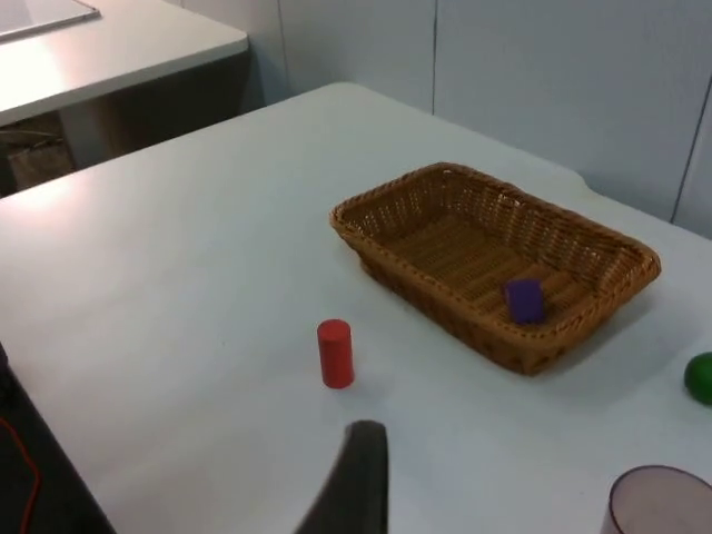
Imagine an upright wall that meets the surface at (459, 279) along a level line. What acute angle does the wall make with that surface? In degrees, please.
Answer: Approximately 89°.
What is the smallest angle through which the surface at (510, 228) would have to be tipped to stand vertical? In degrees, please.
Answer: Approximately 14°.
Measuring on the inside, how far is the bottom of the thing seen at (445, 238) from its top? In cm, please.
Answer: Approximately 5.7 centimeters.
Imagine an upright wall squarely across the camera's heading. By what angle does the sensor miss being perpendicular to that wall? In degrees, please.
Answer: Approximately 54°.
